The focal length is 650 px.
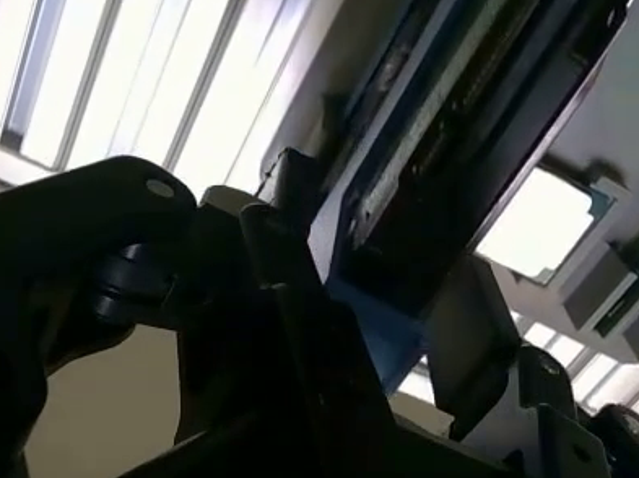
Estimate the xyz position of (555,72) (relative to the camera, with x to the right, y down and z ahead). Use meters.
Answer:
(0.035, -0.025, 0.094)

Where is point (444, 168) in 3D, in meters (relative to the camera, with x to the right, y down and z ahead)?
(0.020, -0.011, 0.103)

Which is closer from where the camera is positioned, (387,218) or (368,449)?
(368,449)

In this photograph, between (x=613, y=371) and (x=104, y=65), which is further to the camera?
(x=613, y=371)

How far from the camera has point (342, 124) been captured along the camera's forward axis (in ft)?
0.778

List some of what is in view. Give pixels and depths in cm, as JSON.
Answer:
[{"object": "disk", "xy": [486, 119], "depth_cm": 9.9}]

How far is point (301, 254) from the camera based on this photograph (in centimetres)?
11.5

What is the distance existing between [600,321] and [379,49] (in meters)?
0.146

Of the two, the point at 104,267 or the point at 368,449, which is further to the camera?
the point at 104,267

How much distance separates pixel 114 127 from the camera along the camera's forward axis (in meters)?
0.266

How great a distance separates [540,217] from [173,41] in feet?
0.517

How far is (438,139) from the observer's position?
10.2 cm

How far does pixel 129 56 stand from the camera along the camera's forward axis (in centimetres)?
25.1

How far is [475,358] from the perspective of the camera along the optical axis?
12.6 cm

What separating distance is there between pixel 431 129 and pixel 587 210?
175 millimetres

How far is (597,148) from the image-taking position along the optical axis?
0.823ft

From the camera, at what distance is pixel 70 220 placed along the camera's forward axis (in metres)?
0.094
